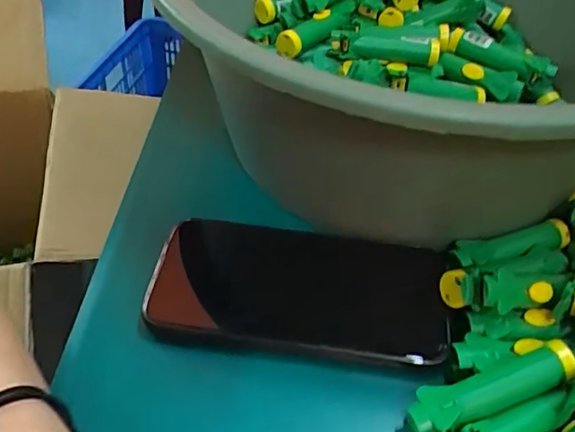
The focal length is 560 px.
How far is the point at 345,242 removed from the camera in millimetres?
341

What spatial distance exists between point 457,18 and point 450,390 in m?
0.31

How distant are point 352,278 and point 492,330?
9.6cm

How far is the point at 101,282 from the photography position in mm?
321

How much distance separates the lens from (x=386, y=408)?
0.27 metres

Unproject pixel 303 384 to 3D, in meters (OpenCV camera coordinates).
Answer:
(0.008, 0.085, 0.280)

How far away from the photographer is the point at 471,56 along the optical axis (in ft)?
1.41

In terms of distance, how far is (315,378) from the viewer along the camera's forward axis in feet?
0.92

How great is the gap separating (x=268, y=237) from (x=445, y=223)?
106 millimetres

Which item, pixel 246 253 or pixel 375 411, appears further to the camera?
pixel 246 253

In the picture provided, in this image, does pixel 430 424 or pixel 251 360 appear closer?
pixel 430 424

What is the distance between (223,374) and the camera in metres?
0.28

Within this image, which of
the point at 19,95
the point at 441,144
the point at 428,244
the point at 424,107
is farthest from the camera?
the point at 19,95

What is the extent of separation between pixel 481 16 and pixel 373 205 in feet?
0.77

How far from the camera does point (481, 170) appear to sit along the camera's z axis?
0.913 ft

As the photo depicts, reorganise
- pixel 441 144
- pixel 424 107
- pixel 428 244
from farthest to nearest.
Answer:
pixel 428 244 → pixel 441 144 → pixel 424 107

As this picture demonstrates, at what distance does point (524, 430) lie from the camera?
9.99 inches

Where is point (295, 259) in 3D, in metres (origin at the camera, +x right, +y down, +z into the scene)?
(0.005, 0.028, 0.355)

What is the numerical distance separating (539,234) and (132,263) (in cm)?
24.5

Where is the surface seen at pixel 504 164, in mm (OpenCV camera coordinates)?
(108, -26, 277)

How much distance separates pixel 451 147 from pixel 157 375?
0.601 feet

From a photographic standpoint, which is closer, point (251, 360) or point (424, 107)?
point (424, 107)

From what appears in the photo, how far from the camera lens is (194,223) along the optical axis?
34.2cm
